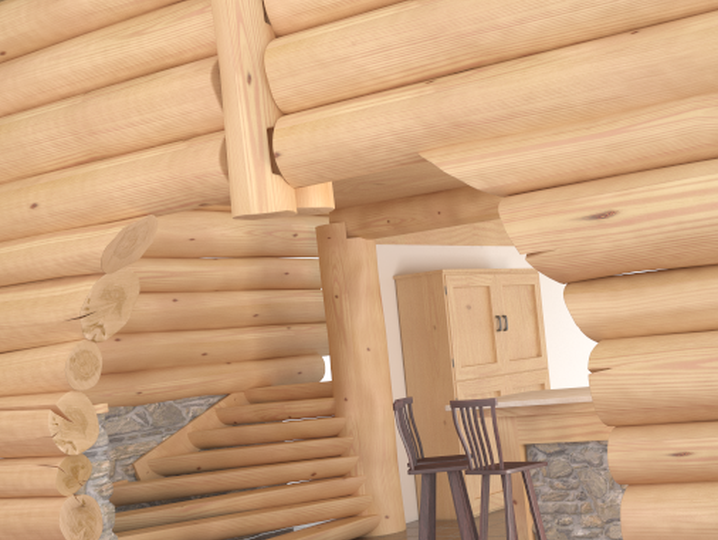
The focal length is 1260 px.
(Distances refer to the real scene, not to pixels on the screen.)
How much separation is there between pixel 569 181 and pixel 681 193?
2.47 feet

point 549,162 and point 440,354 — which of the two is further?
point 440,354

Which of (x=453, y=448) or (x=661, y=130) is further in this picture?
(x=453, y=448)

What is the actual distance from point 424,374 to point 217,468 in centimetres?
218

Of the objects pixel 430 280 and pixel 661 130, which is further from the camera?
pixel 430 280

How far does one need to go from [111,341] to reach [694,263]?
6345 millimetres

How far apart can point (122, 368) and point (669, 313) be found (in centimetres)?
629

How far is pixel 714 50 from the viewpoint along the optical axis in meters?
5.97

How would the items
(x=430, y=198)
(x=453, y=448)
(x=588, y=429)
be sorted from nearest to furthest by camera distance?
(x=588, y=429)
(x=430, y=198)
(x=453, y=448)

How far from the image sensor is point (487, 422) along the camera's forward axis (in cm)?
1242

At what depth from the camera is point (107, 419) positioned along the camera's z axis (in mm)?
11153

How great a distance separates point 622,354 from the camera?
6.30 meters

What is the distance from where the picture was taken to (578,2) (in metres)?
6.46

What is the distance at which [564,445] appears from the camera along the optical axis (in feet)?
27.8

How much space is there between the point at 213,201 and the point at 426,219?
10.8 feet

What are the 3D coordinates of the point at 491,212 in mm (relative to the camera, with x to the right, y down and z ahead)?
(1140, -494, 10788)

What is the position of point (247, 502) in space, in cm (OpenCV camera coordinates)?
(-96, 201, 1096)

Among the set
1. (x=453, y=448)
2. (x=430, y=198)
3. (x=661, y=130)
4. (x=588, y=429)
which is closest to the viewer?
(x=661, y=130)

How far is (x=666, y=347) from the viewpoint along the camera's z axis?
20.2 ft

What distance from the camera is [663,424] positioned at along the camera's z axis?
6284 millimetres

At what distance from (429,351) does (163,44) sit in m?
4.77

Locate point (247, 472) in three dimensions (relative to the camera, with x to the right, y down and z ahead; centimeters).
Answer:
(-98, 180, 1126)

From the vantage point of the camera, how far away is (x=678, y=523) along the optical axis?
239 inches
